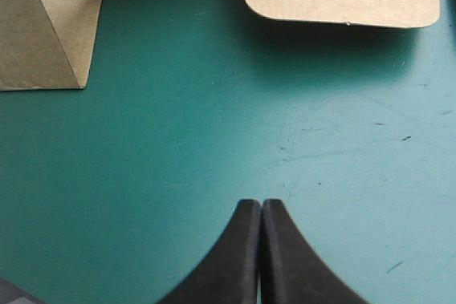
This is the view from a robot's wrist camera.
Query: Looking at the image, how far left or right of the fingertips is the smooth teal-green cover near (213,105)? Roughly is fine. Write numbers in words.
Result: thirty-two millimetres to the left
Query: How far should I advance the hand so its fingertips are level with the smooth teal-green cover near (213,105)? Roughly is fine. Write numbers in words.
Result: one hundred sixty-one millimetres
